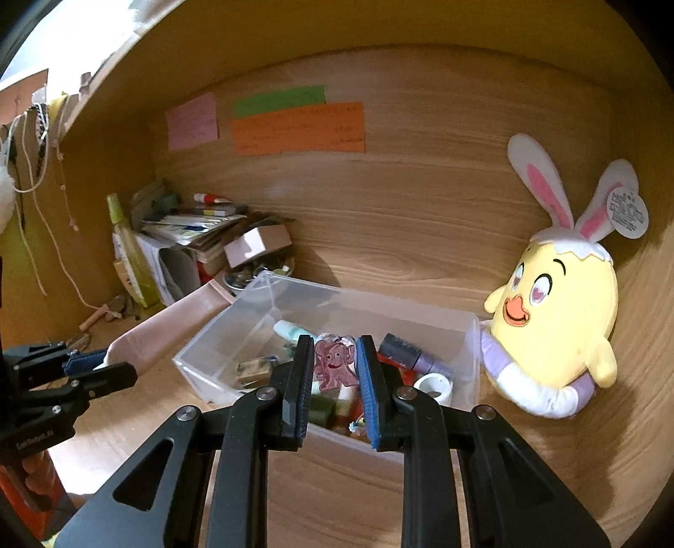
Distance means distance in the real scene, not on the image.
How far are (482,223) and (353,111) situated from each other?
0.671ft

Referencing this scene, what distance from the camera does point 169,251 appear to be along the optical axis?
0.308m

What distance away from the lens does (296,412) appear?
7.2cm

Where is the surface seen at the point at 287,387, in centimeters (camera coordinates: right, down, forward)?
(-1.5, 3.6, 8.2)

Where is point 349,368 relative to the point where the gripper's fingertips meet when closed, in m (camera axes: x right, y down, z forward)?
(0.007, 0.007, -0.006)

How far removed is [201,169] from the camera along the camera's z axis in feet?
1.298

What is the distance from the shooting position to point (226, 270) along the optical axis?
37.6 cm

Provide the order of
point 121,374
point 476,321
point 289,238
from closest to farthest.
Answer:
1. point 121,374
2. point 476,321
3. point 289,238

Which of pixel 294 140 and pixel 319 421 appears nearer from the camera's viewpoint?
pixel 319 421

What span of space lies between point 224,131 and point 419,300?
1.311ft

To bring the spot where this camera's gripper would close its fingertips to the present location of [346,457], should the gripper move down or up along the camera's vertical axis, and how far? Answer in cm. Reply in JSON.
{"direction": "down", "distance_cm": 12.5}

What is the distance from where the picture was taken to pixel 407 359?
0.260 metres

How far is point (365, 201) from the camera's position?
32.2 cm

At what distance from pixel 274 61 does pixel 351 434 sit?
0.436 meters

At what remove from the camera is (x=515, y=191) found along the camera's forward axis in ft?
0.760

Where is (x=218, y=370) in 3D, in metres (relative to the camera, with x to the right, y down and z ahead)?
(-0.127, 0.101, 0.259)

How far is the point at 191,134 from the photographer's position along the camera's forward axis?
36.2 cm

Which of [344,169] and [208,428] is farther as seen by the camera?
[344,169]

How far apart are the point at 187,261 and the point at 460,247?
0.377 m

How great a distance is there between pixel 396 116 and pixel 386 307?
218 millimetres

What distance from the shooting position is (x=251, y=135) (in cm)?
32.8

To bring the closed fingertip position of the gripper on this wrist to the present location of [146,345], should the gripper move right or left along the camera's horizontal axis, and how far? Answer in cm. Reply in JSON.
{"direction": "left", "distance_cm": 13.8}

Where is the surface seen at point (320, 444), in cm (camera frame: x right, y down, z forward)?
(-1.1, 15.5, 21.0)

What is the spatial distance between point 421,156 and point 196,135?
37.1 cm

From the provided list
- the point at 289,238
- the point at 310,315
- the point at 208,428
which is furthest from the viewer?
the point at 289,238

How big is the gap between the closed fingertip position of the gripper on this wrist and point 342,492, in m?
0.152

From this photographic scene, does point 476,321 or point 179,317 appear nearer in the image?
point 179,317
